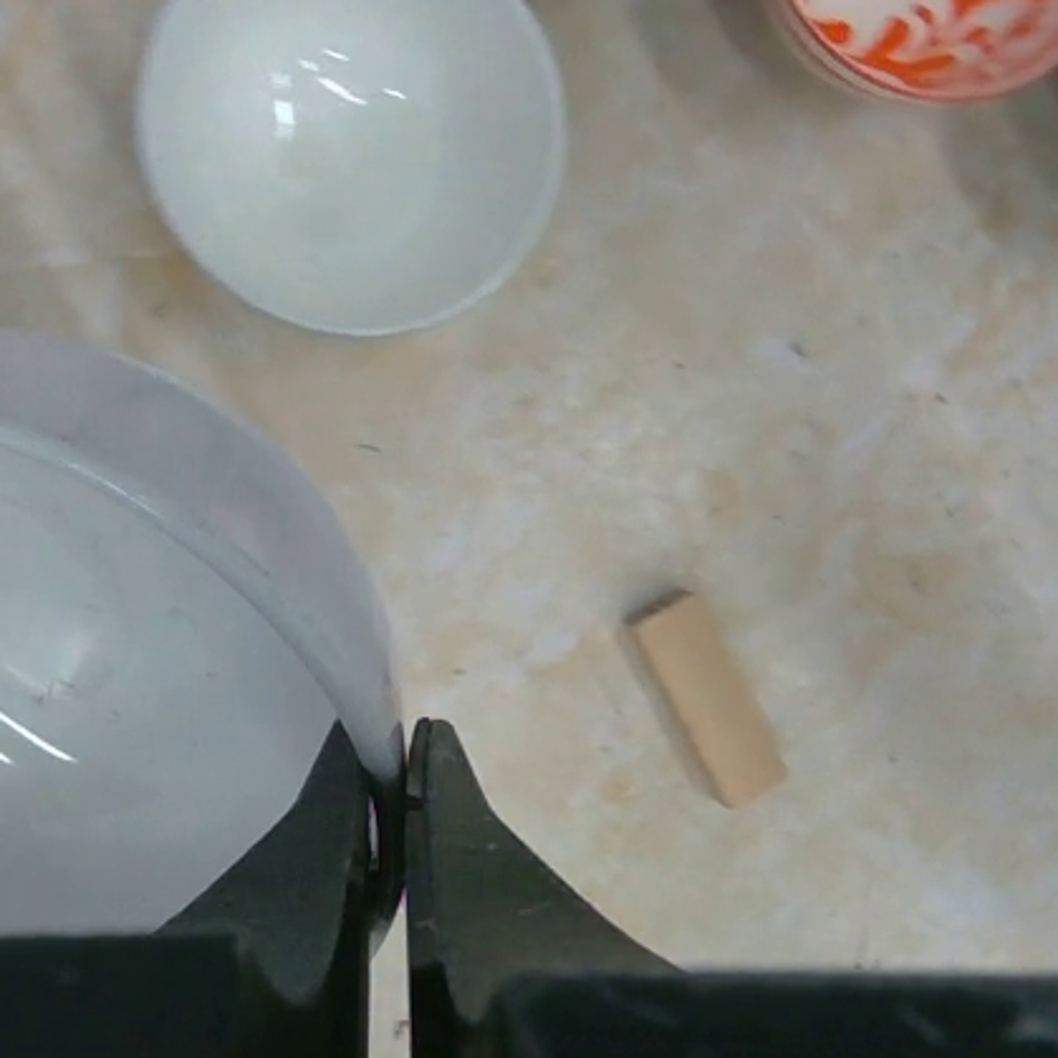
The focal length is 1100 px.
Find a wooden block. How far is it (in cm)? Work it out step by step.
Location: (703, 680)
Edges: (661, 603), (756, 793)
Apparent span = √((756 - 661)² + (793 - 603)²) = 212 px
True span ≈ 7.6 cm
Distance = focal length × true span / apparent span = 1100 × 7.6 / 212 = 39.4 cm
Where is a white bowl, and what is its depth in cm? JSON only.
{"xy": [352, 119], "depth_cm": 34.7}
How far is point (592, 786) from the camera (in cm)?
39.4
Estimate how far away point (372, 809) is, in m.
0.109
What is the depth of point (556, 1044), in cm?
3.7
